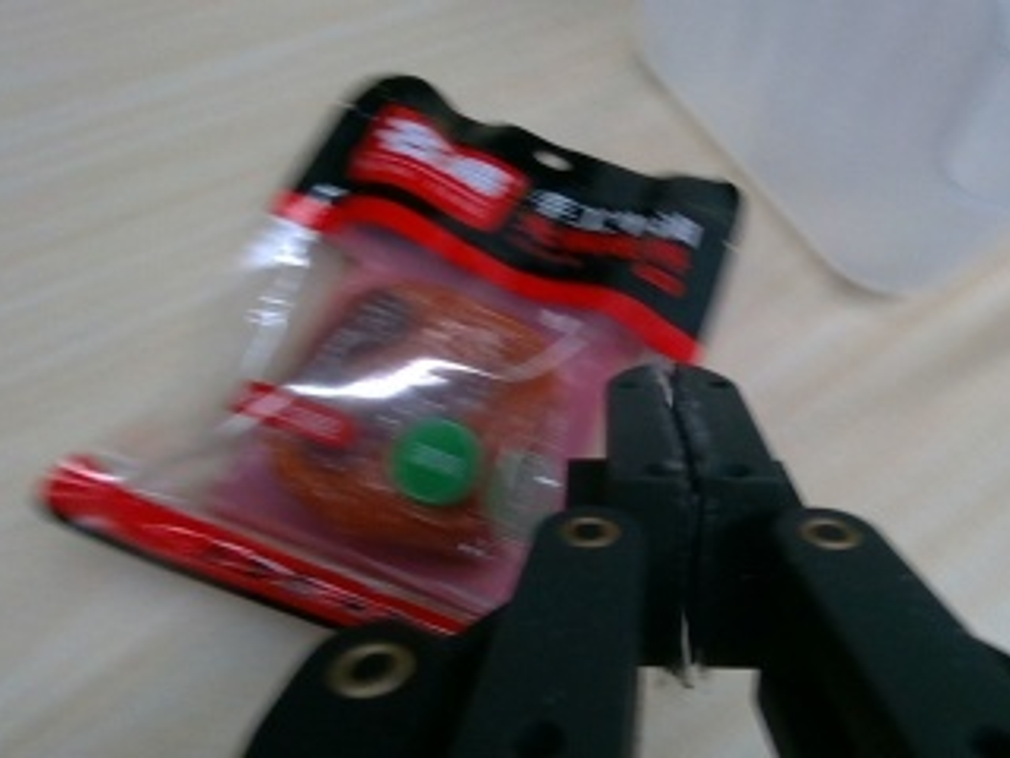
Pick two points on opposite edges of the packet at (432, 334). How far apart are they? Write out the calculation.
Real size ~ 13.7 cm
Edge pixels: (238, 588), (572, 152)
Apparent size = sqrt((572 - 238)**2 + (588 - 152)**2) = 549 px
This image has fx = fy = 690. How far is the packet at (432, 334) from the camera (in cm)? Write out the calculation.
Depth = focal length * real size / apparent size = 690 * 13.7 / 549 = 17.2 cm
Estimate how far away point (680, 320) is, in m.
0.175
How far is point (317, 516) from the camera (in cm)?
14.6
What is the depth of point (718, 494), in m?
0.077
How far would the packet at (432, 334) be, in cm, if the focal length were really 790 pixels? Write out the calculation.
Depth = focal length * real size / apparent size = 790 * 13.7 / 549 = 19.7 cm
